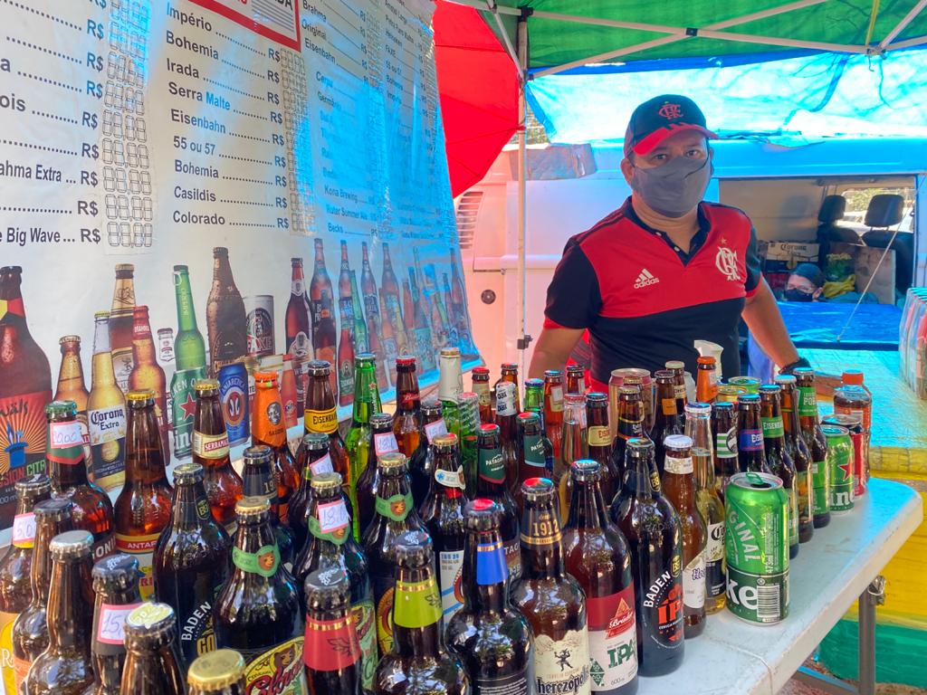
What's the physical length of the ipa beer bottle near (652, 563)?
9.9 inches
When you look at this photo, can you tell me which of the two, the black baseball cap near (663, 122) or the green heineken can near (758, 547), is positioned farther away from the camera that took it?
the black baseball cap
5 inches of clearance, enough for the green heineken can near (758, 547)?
yep
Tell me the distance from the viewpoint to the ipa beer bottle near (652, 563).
39.8 inches
